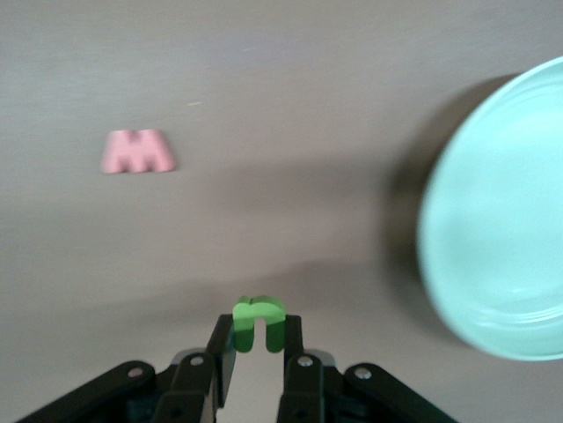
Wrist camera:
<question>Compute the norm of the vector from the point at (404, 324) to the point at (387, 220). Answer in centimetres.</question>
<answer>7.9 cm</answer>
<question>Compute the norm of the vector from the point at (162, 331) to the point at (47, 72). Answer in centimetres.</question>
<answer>16.9 cm</answer>
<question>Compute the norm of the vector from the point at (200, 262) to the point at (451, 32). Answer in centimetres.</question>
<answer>20.9 cm</answer>
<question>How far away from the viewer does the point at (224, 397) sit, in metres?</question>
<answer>0.132 m</answer>
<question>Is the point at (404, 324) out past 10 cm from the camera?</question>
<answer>yes</answer>
